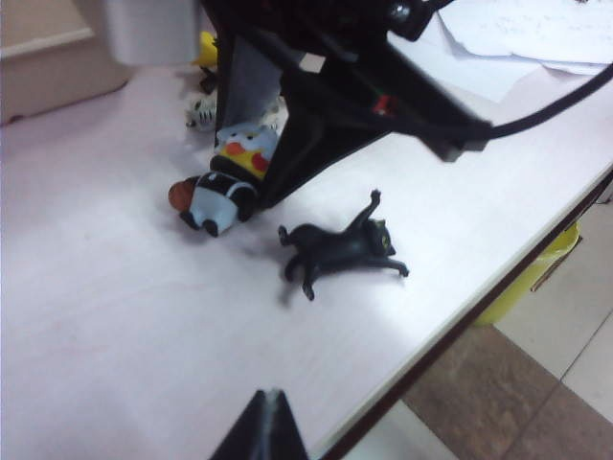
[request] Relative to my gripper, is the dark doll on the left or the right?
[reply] To reach the dark doll, the hand has to go right.
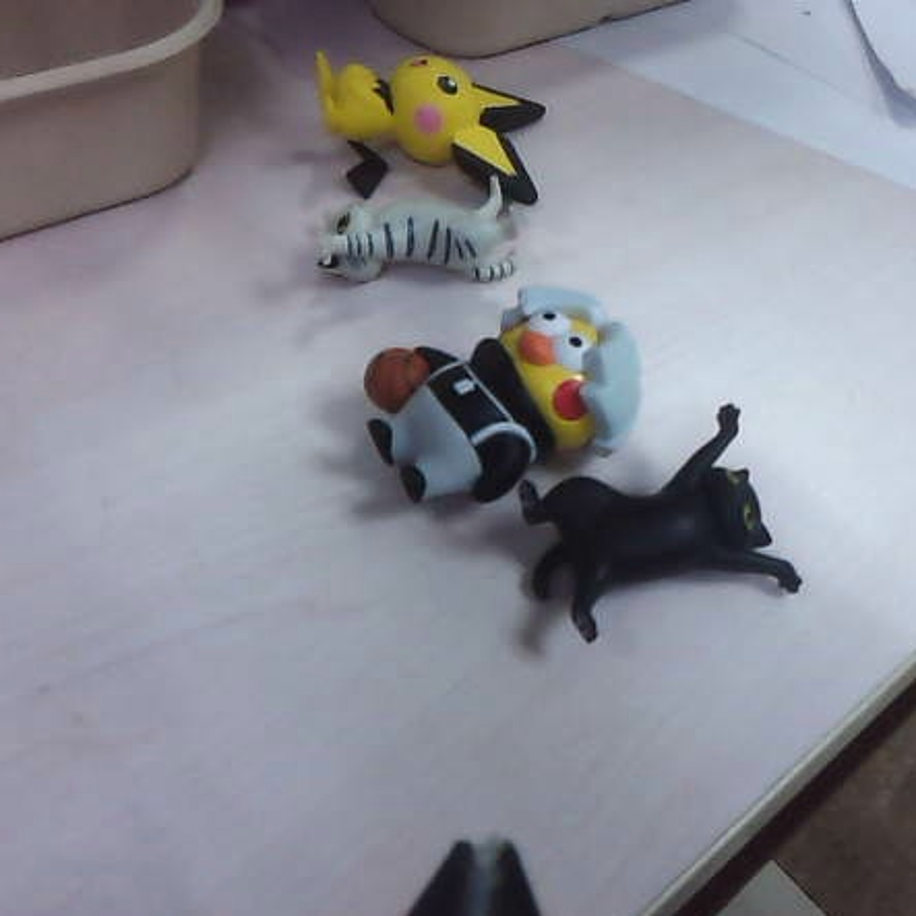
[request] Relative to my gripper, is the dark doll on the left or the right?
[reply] To reach the dark doll, the hand has to go right.
